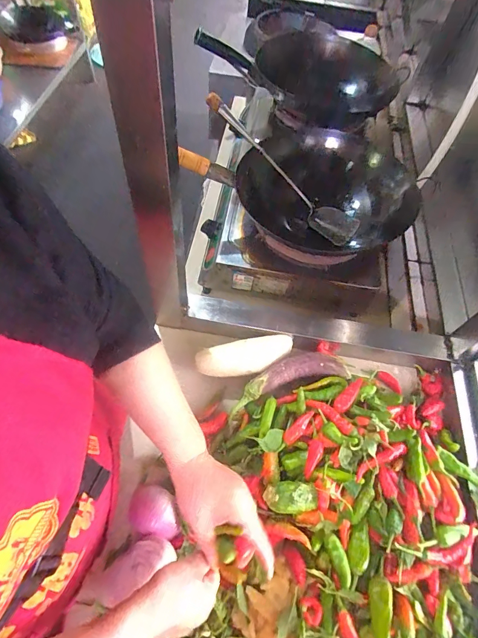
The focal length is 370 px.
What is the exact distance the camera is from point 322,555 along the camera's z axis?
1.676ft

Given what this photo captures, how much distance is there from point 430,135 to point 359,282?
0.837 m

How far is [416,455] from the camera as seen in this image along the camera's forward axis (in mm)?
545

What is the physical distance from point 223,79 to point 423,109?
66.4 centimetres

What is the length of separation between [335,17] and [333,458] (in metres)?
1.980

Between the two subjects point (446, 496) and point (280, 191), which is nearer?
point (446, 496)

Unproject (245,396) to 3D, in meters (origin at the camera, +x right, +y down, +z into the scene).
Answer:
(0.011, 0.128, 0.610)

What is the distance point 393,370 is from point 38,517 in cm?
62.4

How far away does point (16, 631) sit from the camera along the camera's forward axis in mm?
330

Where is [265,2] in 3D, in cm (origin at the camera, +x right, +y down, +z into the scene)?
(11.3, -134.1, 151.8)

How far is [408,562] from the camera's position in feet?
1.623

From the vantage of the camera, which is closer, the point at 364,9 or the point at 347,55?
the point at 347,55

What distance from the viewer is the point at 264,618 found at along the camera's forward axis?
48.6 cm

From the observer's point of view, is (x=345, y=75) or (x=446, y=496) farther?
(x=345, y=75)

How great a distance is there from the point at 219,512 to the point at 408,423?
1.186 ft

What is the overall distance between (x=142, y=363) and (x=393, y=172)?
0.608 meters

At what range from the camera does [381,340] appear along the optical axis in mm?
719

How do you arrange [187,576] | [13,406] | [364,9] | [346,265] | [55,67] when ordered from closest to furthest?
1. [13,406]
2. [187,576]
3. [346,265]
4. [364,9]
5. [55,67]

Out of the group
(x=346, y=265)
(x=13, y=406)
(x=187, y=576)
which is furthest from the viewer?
(x=346, y=265)

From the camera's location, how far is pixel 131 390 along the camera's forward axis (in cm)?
41.7

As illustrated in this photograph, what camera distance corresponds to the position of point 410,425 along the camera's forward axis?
600 mm

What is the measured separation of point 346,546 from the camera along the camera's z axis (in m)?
0.509

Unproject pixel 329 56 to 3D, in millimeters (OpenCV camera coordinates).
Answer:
(252, -733, 1007)
